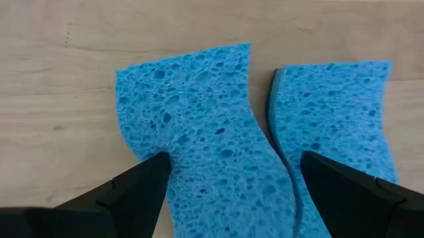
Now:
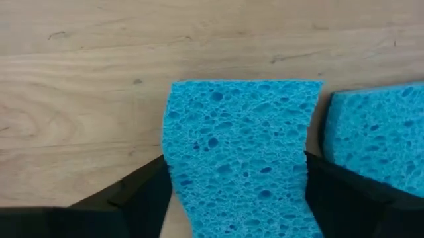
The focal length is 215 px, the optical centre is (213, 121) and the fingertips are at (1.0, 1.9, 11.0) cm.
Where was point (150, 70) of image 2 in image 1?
[72, 117]
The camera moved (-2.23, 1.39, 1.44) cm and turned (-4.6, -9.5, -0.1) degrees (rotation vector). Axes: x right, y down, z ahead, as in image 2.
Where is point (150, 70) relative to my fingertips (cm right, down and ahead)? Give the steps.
Same point in image 1: (72, 117)
Lens distortion: small
With the camera's turn undone = (72, 117) rotated by (4.6, 9.5, 0.1) degrees = (118, 101)
Disparity in x = 118 - 150 = -32 px
Pixels from centre = 118 - 213 = -95 px
Depth = (focal length * move right - pixels from centre * move ahead) / disparity = (215 * (-2.23) - (-95) * 1.44) / (-32) = (-479.45 - (-136.8)) / (-32) = -342.65 / (-32) = 10.7 cm
Right of the camera = (x - centre x) * depth / focal length = (150 - 213) * 10.7 / 215 = -3.1 cm
Down from the camera = (y - centre y) * depth / focal length = (70 - 121) * 10.7 / 215 = -2.5 cm
From the fingertips = (right, down, depth) - fingertips = (-3.1, -2.5, 10.7) - (1.0, 1.9, 11.0) = (-4.1, -4.4, -0.3) cm
If I closed now, would that point be between the fingertips? no
